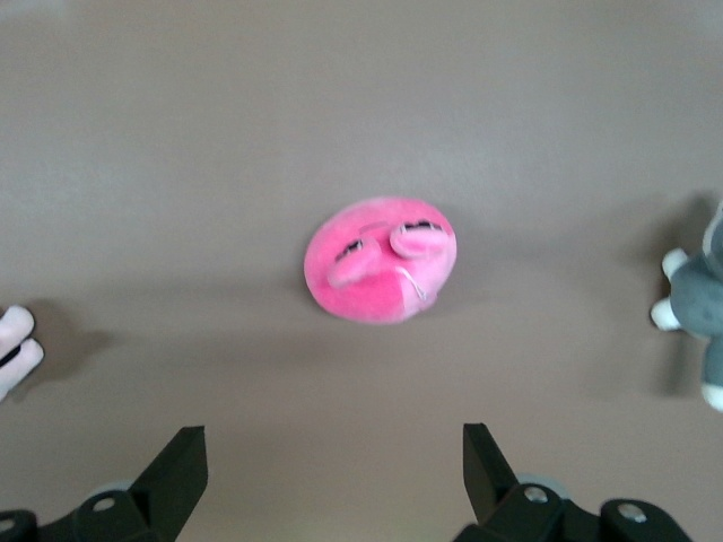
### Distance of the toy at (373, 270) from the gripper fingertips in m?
0.340 m

